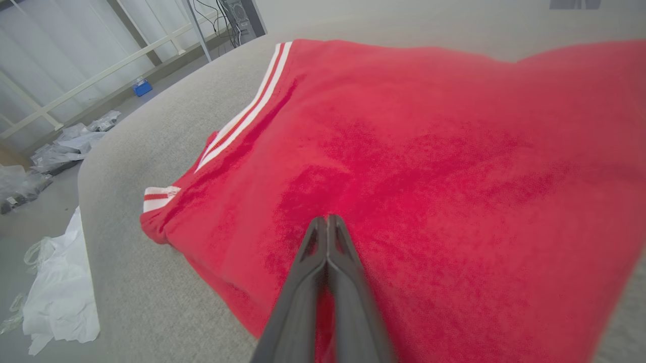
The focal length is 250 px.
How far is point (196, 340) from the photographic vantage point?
124mm

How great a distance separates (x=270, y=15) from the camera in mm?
942

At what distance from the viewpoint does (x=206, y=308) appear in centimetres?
13.3
